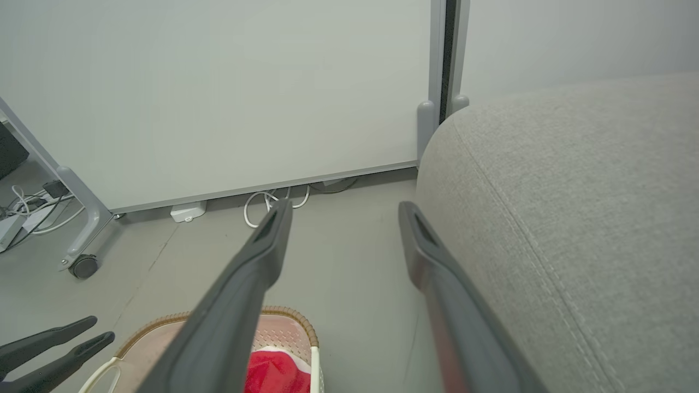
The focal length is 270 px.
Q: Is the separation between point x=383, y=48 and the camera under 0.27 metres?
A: Nope
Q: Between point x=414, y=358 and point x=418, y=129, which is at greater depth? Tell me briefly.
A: That's point x=418, y=129.
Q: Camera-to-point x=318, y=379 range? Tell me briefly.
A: It's about 0.285 metres away.
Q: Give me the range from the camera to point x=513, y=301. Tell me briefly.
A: It's 0.180 metres away.
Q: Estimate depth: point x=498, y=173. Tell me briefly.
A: Its depth is about 0.241 metres.
